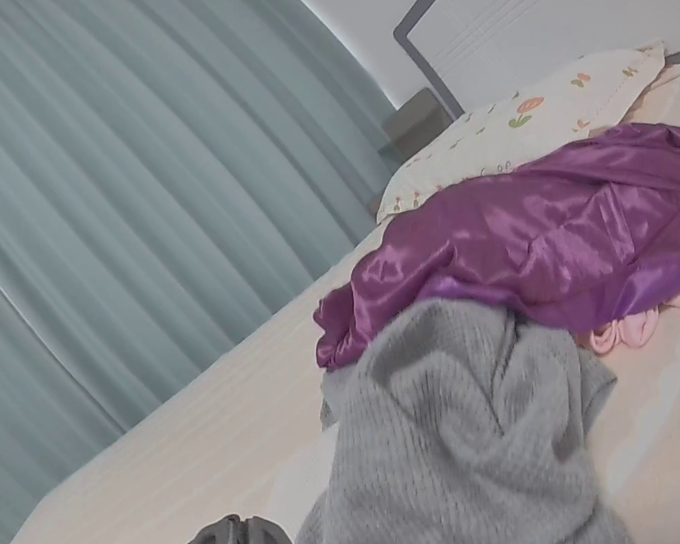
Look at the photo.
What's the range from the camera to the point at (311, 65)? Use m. 1.384
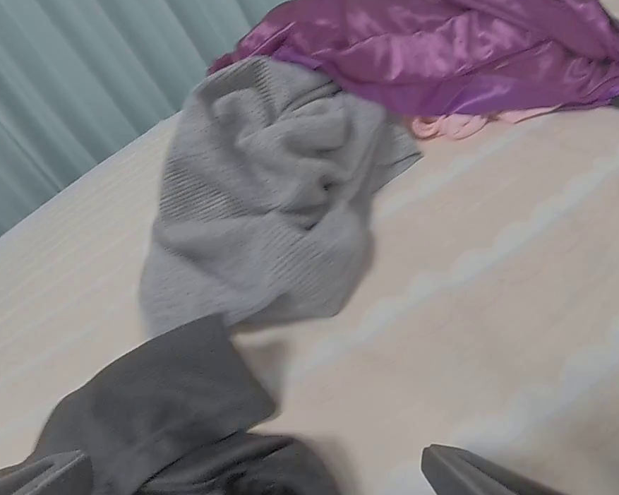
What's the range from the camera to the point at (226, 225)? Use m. 0.187
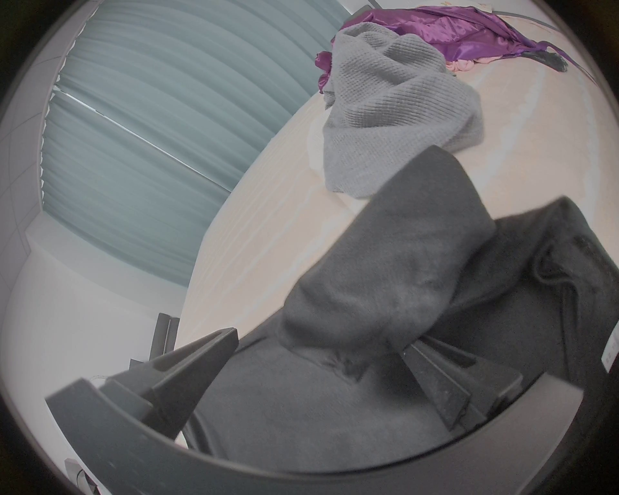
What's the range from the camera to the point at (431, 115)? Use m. 0.079
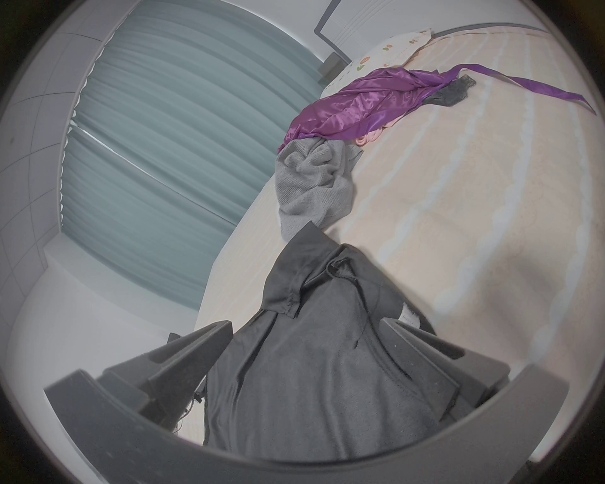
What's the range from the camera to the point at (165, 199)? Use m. 1.261
